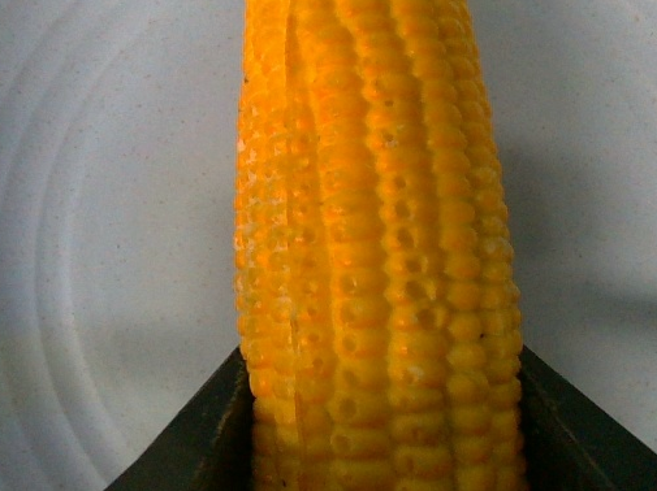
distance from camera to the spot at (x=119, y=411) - 118 millimeters.
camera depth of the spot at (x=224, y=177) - 124 millimeters.
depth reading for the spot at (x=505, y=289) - 79 millimeters.
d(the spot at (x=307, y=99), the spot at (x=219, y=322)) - 61 millimeters.
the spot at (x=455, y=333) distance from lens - 73 millimeters.
